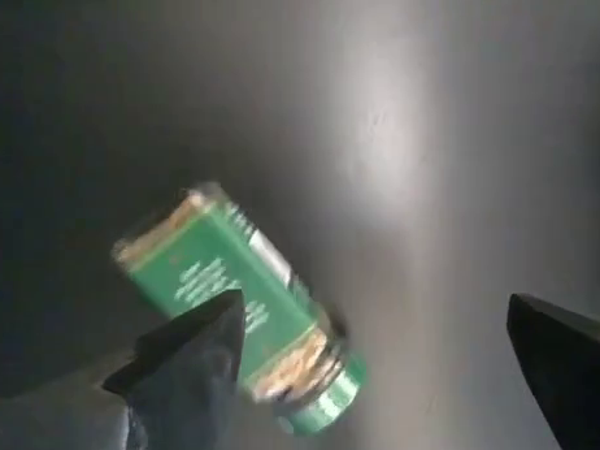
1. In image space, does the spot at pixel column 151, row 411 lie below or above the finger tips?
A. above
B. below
B
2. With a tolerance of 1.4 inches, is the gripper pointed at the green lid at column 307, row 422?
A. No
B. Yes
A
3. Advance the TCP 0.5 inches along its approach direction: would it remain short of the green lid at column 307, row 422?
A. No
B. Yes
B
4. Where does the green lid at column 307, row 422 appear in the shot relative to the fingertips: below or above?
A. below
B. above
A
